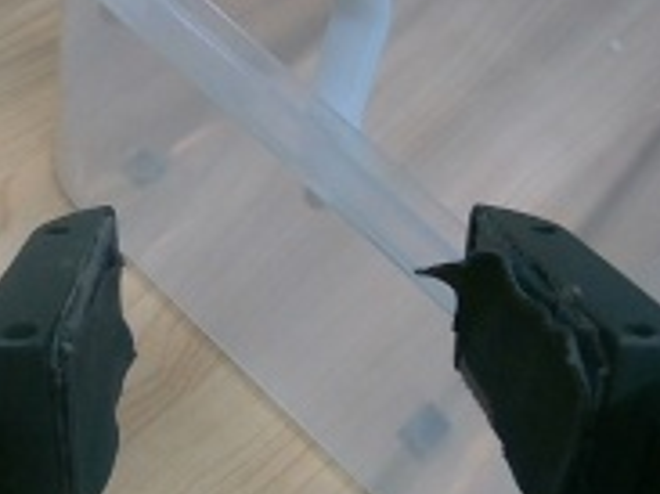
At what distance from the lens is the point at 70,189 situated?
22.7 cm

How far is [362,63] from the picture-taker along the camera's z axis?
14.3cm

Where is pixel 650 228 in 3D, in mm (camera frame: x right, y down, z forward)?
(120, -6, 312)

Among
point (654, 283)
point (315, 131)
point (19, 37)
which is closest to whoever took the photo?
point (315, 131)

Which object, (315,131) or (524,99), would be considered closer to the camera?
(315,131)

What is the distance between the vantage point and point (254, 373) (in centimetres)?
22.3

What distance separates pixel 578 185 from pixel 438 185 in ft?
0.200

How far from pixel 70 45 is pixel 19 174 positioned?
0.061m

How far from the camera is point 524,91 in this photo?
1.071 feet

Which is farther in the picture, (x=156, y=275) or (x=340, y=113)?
(x=156, y=275)

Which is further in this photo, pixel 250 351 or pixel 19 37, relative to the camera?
pixel 19 37

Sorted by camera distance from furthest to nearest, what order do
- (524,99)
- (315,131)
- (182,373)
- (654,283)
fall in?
1. (524,99)
2. (654,283)
3. (182,373)
4. (315,131)

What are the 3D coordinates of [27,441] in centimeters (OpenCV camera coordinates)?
(-3.1, 2.0, 7.5)

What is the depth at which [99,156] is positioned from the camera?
0.695 feet

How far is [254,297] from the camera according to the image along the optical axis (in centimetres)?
23.4

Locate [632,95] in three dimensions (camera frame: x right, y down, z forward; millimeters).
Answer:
(126, -64, 350)

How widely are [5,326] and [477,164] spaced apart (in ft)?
0.787

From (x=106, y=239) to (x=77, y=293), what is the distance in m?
0.015

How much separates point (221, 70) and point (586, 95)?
0.761ft

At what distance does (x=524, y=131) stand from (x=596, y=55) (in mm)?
68

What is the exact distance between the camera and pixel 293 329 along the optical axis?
0.767 feet

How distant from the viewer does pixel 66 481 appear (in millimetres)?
78

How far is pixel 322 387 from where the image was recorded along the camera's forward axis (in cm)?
22.8
